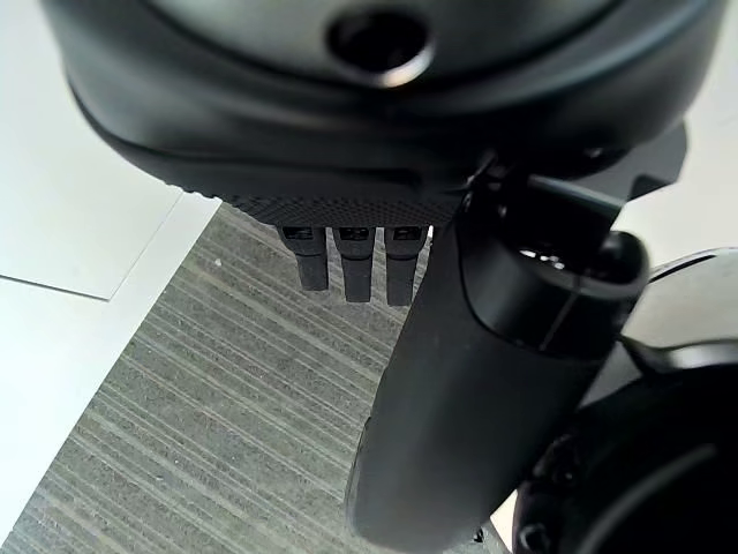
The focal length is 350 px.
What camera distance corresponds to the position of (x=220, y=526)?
0.56 meters

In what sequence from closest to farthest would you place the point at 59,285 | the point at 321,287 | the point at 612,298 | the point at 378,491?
the point at 612,298 < the point at 378,491 < the point at 321,287 < the point at 59,285

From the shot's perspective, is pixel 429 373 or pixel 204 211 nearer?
pixel 429 373

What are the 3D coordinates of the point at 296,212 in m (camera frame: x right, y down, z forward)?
(-0.020, -0.017, 0.080)

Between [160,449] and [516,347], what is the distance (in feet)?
2.28

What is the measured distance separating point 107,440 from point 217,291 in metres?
0.30

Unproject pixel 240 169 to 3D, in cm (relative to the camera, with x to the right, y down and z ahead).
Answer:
(-2.5, -2.1, 6.1)

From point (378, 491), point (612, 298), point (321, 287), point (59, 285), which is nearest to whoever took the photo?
point (612, 298)

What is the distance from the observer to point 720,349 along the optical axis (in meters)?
0.08

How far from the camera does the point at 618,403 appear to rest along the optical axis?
8.0 cm

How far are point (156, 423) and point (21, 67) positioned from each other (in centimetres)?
51.1

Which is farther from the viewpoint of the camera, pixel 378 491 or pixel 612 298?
pixel 378 491

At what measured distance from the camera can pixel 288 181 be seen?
0.213 feet

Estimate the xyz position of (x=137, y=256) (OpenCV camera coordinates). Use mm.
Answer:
(-367, -46, 520)

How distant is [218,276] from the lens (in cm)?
62.5

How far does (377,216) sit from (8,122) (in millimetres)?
425

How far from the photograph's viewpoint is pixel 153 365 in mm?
599

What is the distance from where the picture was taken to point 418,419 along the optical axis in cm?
7.7

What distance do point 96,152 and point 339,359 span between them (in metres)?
0.42

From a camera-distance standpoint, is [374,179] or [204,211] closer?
[374,179]

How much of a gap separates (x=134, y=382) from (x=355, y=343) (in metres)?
0.38

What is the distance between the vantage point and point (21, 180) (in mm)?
339

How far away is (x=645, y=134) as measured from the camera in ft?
0.18
